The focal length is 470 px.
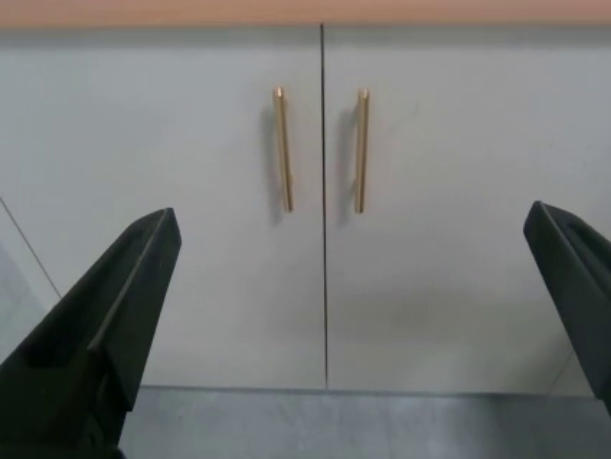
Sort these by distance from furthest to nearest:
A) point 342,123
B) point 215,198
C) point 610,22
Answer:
point 215,198
point 342,123
point 610,22

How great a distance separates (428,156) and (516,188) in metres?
0.115

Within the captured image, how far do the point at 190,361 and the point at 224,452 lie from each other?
21.4 centimetres

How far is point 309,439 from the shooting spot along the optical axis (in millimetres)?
881

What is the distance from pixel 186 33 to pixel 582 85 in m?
0.370

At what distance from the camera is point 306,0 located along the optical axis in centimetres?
39.6

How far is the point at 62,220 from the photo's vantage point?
59.6cm

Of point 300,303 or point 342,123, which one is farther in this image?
point 300,303

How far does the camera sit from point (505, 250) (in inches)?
23.22

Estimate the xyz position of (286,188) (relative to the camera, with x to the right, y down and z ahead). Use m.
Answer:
(-0.021, -0.046, 0.521)

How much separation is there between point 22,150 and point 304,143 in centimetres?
31.3

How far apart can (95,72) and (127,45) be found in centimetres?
4.6

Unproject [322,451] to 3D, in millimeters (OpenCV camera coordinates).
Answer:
(31, 417, 866)

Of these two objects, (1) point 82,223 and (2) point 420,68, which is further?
(1) point 82,223

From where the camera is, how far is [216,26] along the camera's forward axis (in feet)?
1.354

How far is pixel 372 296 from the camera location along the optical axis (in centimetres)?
66.2

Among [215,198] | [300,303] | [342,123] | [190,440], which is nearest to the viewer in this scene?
[342,123]

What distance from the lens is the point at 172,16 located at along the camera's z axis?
0.403 meters

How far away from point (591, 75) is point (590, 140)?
7.7 cm

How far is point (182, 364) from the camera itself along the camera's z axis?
2.625 ft

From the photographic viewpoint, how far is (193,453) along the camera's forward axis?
2.853 feet

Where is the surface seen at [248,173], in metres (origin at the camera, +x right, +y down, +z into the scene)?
(-0.063, -0.062, 0.526)
